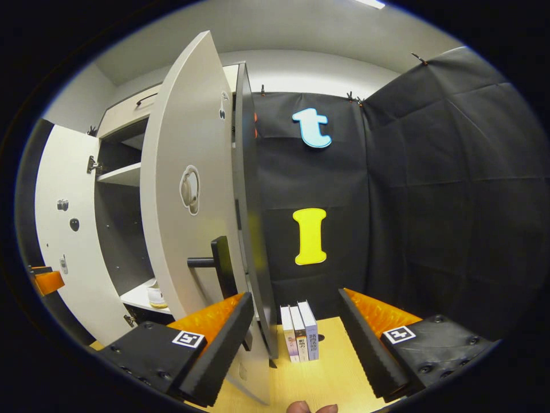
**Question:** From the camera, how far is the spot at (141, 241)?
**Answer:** 612 mm

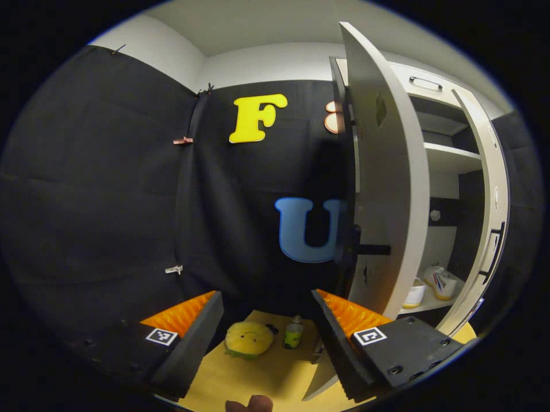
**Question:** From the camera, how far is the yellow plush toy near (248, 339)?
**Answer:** 455 mm

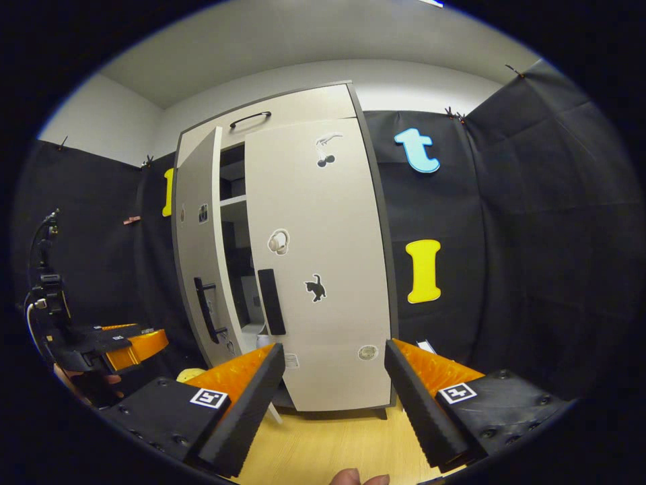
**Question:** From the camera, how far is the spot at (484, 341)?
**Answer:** 766 mm

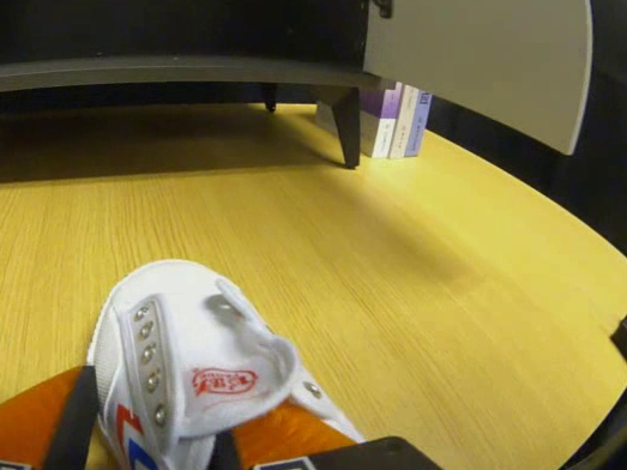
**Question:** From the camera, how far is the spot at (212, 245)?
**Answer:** 290 mm

